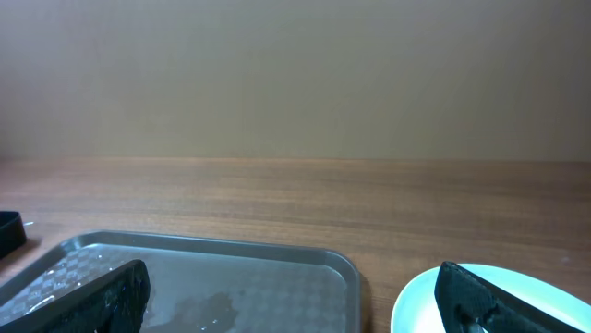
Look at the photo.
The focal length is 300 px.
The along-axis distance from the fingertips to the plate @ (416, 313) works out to 12.1cm.
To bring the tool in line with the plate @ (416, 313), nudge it right.
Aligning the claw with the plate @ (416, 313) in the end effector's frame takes 11.2cm right and 16.5cm down.
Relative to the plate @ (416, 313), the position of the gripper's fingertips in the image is higher.
